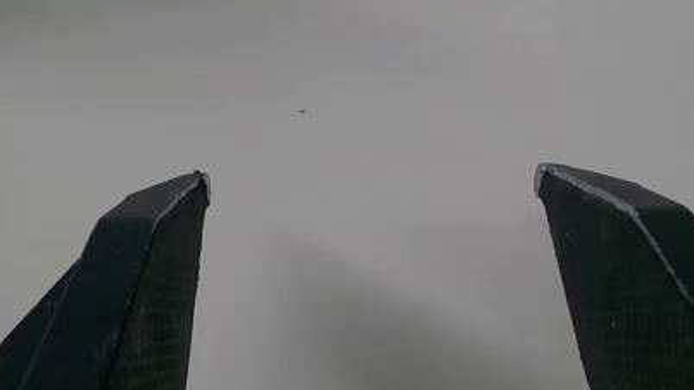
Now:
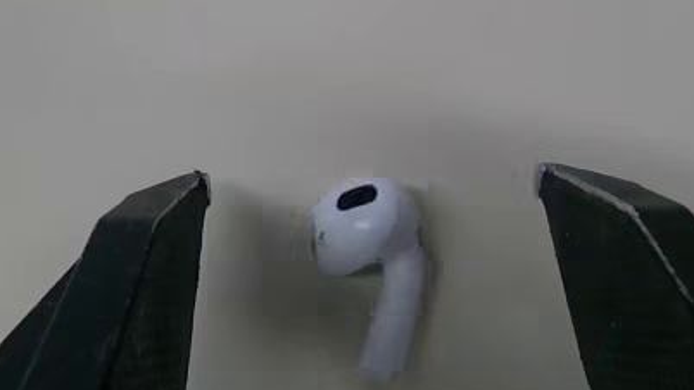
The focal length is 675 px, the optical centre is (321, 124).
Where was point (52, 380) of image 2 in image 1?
on the gripper
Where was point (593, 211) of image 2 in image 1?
on the gripper
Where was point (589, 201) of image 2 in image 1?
on the gripper
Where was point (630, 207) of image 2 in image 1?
on the gripper
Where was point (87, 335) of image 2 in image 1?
on the gripper
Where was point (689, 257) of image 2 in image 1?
on the gripper
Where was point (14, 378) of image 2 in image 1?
on the gripper
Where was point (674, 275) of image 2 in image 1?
on the gripper
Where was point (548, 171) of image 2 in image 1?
on the gripper
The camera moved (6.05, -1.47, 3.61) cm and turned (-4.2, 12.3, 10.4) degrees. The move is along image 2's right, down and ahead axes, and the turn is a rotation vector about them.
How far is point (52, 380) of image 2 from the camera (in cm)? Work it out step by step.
In image 1: it moves with the camera, so can't triangulate
Estimated depth ≈ 6.1 cm
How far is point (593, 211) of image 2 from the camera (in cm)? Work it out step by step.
In image 1: it moves with the camera, so can't triangulate
Estimated depth ≈ 8.4 cm
